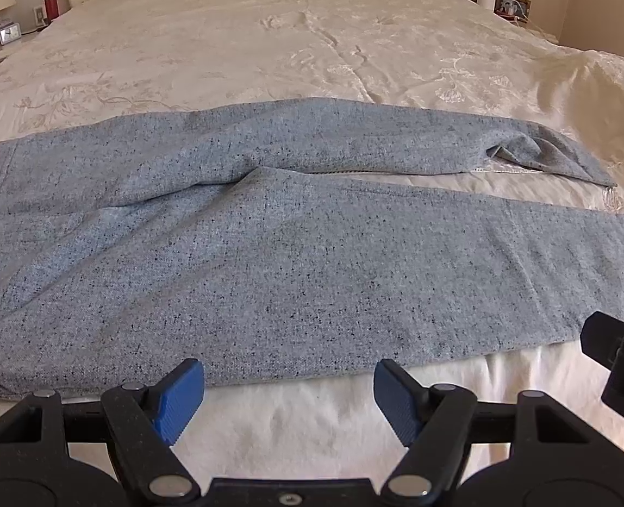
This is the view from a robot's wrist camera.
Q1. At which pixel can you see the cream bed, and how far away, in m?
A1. column 288, row 43, 0.751 m

